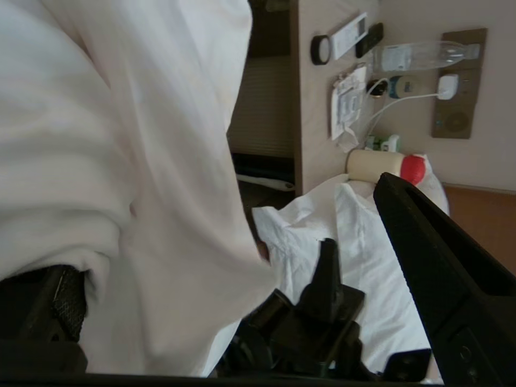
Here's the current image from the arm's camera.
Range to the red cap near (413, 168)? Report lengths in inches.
Maybe 33.7 inches.
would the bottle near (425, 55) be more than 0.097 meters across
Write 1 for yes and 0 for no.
0
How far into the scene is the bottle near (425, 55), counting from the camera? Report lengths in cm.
87.8 centimeters or so.
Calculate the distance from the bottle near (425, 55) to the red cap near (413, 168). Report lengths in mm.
Around 291 millimeters.
